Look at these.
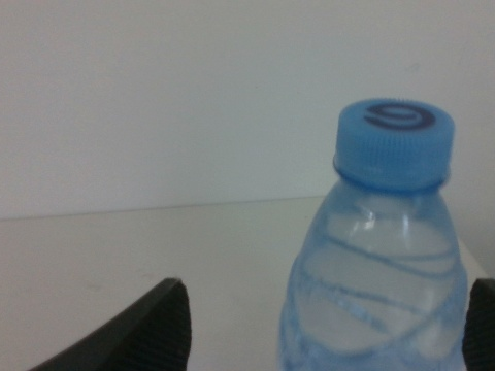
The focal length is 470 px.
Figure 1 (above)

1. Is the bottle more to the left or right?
Right.
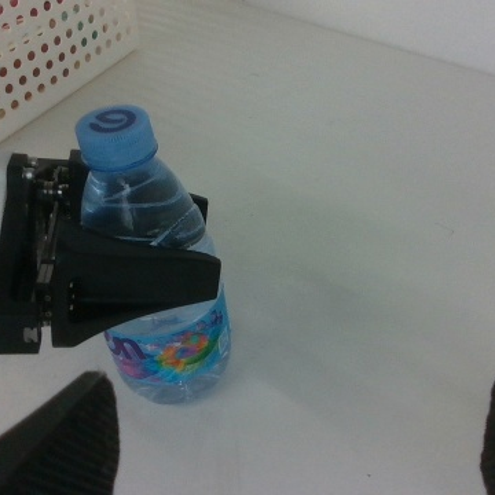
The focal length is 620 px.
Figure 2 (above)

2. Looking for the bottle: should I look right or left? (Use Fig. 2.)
Left.
